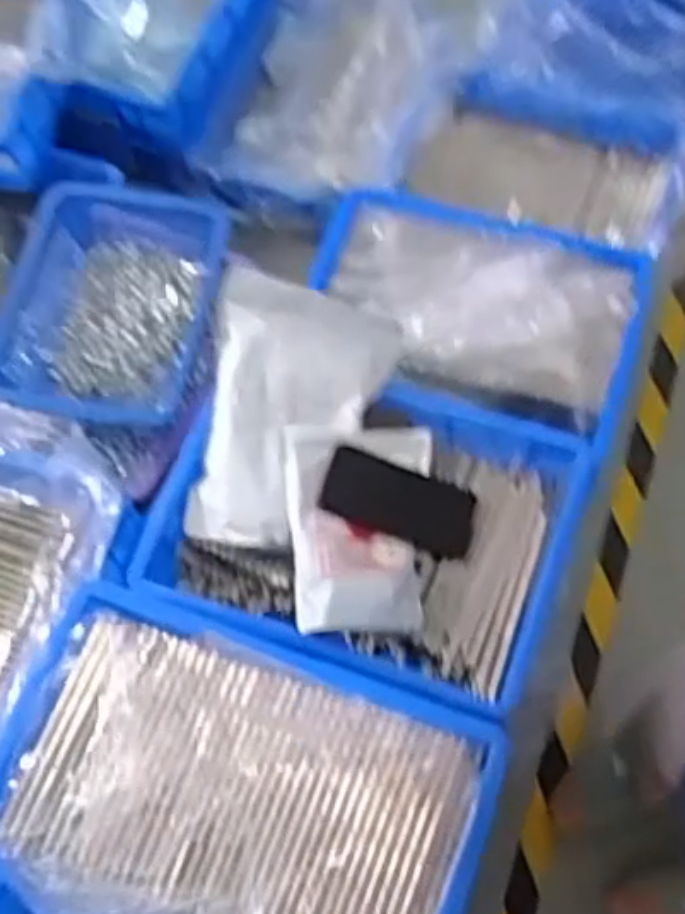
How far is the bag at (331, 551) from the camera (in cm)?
100.3
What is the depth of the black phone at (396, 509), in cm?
102.0
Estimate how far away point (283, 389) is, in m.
0.987
